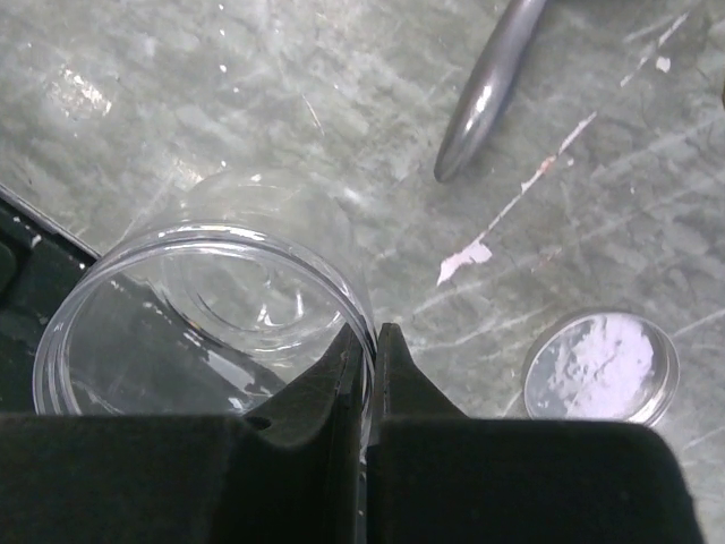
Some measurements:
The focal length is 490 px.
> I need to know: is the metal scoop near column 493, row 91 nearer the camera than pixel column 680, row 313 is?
Yes.
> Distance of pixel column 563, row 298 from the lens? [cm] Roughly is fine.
~26 cm.
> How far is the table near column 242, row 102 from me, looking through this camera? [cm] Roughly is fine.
~24 cm.
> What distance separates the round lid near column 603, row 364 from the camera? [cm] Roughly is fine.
~27 cm.
